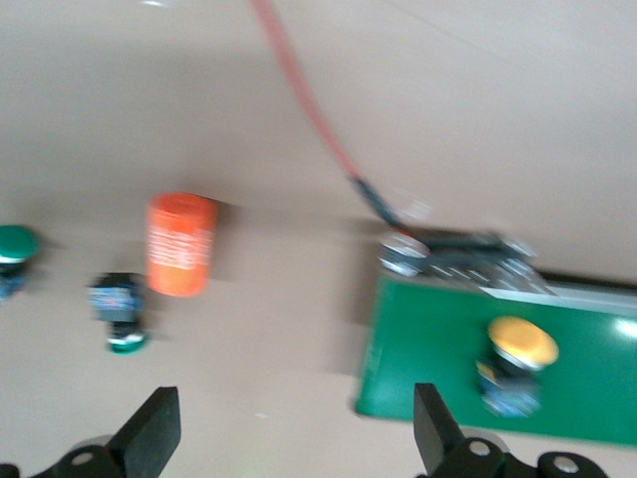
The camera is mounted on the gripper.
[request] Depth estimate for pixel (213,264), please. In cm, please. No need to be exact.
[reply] approximately 38 centimetres
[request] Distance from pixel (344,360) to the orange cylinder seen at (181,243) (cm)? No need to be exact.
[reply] approximately 21 centimetres
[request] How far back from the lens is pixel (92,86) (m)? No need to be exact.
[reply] approximately 0.31 metres
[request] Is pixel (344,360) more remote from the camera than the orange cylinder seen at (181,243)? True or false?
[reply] true
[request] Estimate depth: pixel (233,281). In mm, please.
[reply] approximately 389 millimetres
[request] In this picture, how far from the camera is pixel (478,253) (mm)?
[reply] approximately 306 millimetres
